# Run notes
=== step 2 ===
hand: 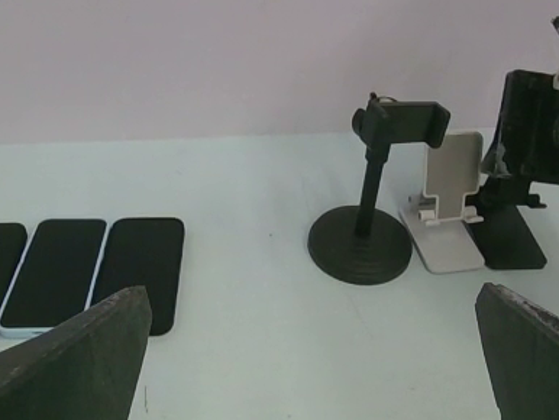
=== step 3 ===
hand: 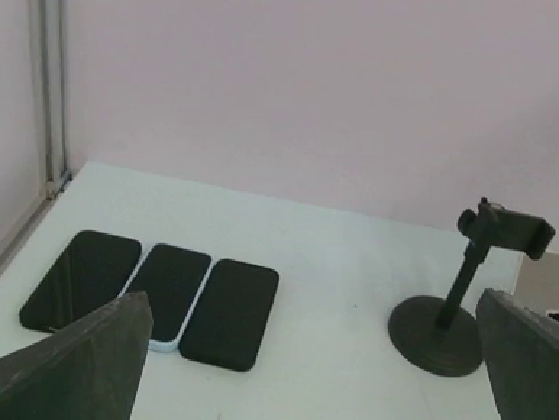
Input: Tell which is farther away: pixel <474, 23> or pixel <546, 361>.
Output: pixel <474, 23>
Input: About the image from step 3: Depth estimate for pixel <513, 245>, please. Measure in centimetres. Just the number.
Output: 51
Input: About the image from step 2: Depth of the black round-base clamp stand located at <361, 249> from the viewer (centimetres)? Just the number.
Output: 58
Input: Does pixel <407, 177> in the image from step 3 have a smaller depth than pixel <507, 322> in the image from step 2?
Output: nope
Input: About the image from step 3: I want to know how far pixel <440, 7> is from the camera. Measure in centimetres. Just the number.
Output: 65
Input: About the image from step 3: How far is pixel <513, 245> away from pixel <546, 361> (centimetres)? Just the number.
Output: 44
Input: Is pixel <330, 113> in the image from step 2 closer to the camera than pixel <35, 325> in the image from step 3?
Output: nope
